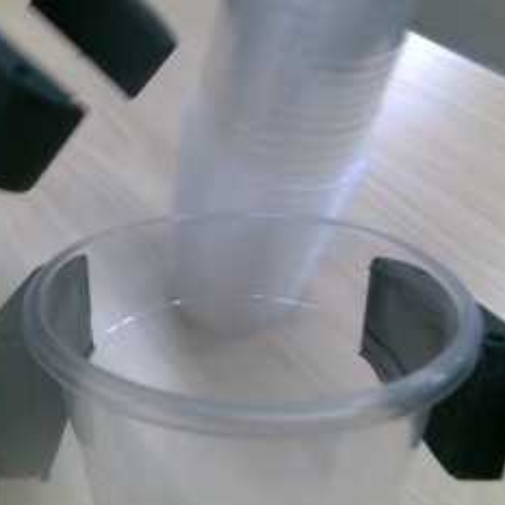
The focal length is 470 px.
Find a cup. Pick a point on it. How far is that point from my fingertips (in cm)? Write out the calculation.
Where the fingertips would meet: at (224, 296), depth ≈ 11.2 cm
Cup: at (241, 423), depth ≈ 6.1 cm
Forward = object depth − fingertip depth = 6.1 − 11.2 = -5.1 cm
Right of the fingertips ≈ -0.2 cm
Down from the fingertips ≈ 1.3 cm
Distance = √(forward² + right² + down²) = √((-5.1)² + (-0.2)² + 1.3²) = 5.3 cm
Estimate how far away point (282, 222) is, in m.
0.16
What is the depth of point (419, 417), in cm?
7.1
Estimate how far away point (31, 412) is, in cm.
7.5
